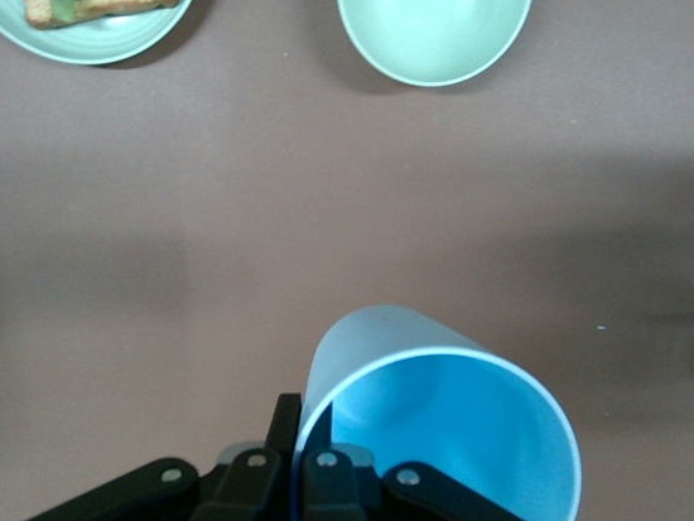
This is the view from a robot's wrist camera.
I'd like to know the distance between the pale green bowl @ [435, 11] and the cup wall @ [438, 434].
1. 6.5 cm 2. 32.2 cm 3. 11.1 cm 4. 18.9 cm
2

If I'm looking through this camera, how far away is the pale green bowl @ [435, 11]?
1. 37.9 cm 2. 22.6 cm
1

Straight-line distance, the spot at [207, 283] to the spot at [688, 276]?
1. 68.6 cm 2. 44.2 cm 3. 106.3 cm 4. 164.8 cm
2

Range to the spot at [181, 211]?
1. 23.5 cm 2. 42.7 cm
2

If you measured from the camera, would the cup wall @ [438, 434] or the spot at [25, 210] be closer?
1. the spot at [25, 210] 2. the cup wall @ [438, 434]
2

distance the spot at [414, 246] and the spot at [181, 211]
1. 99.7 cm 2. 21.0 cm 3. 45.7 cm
2

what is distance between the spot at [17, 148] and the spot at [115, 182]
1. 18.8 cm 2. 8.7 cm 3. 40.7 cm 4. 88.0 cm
2

